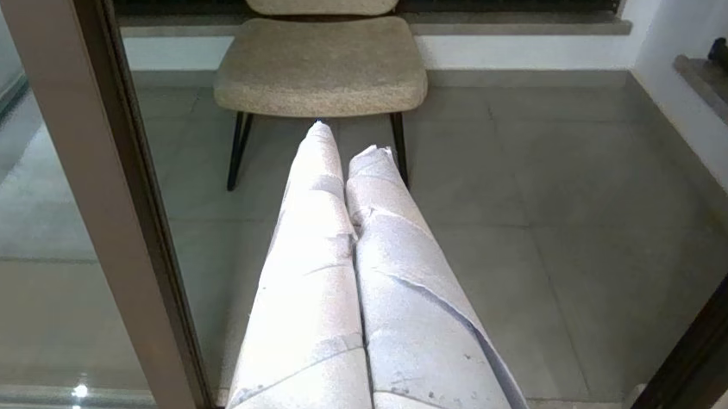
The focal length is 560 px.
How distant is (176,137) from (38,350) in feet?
3.719

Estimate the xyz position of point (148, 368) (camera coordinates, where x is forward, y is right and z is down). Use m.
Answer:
(0.977, -0.391, 0.302)

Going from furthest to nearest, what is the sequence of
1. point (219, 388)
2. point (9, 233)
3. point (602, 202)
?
point (602, 202) → point (219, 388) → point (9, 233)

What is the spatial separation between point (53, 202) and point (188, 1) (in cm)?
170.2

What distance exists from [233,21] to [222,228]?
907 millimetres

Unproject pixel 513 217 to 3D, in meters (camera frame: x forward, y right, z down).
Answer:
(1.767, 0.446, 0.043)

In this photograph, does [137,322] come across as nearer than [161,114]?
Yes

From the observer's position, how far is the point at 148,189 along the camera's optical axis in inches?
29.33

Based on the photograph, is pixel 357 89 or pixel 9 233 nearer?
pixel 9 233

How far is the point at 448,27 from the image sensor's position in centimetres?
217.4

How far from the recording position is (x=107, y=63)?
60.5 cm

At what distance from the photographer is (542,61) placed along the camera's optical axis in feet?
7.582

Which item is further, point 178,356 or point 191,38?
point 191,38

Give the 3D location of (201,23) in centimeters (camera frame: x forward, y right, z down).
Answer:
(213.8, -63.3, -70.3)

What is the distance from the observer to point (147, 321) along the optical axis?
880 mm

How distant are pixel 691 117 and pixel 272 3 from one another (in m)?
1.420

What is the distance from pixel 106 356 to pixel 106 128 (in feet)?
1.853

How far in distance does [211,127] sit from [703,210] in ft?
5.307

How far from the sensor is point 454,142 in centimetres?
202.1

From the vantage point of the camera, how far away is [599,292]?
1.574m

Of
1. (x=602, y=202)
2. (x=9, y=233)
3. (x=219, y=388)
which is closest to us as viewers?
(x=9, y=233)

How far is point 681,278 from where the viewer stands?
1.614 meters

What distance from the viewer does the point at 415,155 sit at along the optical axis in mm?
1967
